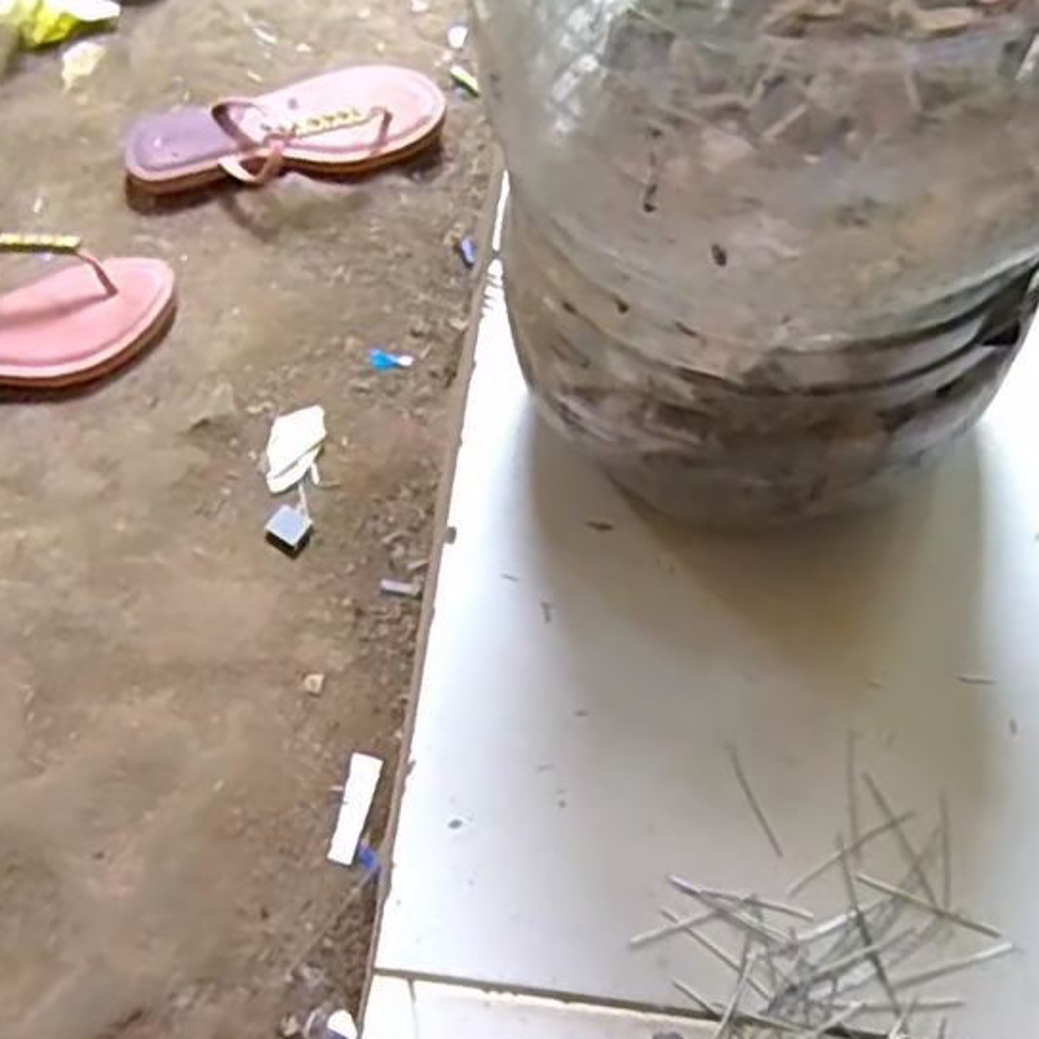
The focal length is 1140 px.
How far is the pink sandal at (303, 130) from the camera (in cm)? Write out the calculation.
Edge pixels: (126, 172), (445, 98)
Actual span ≈ 23.2 cm
Span in the image = √((445 − 126)² + (172 − 98)²) = 327 px
Distance from the camera = focal length × actual span ÷ span in the image = 1140 × 23.2 ÷ 327 = 80.9 cm
